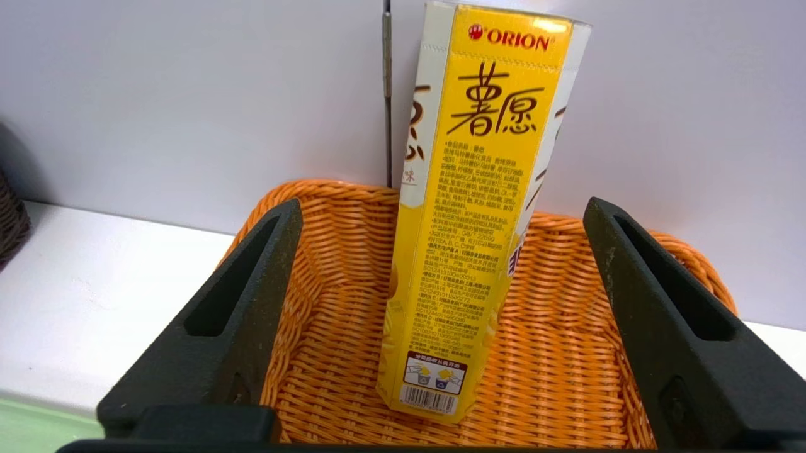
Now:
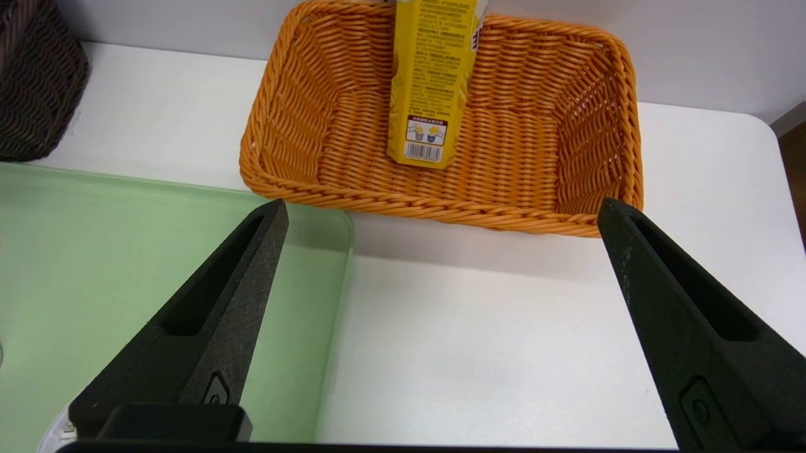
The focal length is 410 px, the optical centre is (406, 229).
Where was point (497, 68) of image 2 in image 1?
[530, 273]
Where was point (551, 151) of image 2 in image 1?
[611, 391]
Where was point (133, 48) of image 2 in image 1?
[91, 213]
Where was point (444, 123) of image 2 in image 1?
[462, 367]
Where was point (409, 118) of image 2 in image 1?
[410, 355]
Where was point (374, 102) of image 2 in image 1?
[367, 302]
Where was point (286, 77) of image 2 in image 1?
hidden
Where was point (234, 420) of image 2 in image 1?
on the gripper
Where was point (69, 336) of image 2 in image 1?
out of view
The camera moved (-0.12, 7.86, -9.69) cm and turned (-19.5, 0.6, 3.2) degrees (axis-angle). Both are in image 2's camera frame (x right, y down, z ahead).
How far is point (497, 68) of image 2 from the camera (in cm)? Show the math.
Same point in image 1: (530, 273)
Lens distortion: small
Corrected for the turn = (530, 273) rotated by (19.5, -0.6, -3.2) degrees = (527, 125)
Disparity in y = 125 − 68 = 57 px
Pixels from centre = 125 − 229 = -104 px
Depth = (focal length × move down − pixels from centre × move ahead) / disparity = (410 × 7.86 − (-104) × (-9.69)) / 57 = (3222.6 − 1007.76) / 57 = 2214.84 / 57 = 38.9 cm
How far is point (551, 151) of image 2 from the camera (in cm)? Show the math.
Same point in image 1: (611, 391)
Lens distortion: small
Corrected for the turn = (611, 391) rotated by (19.5, -0.6, -3.2) degrees = (597, 233)
Disparity in y = 233 − 151 = 82 px
Pixels from centre = 233 − 229 = 4 px
Depth = (focal length × move down − pixels from centre × move ahead) / disparity = (410 × 7.86 − 4 × (-9.69)) / 82 = (3222.6 − (-38.76)) / 82 = 3261.36 / 82 = 39.8 cm
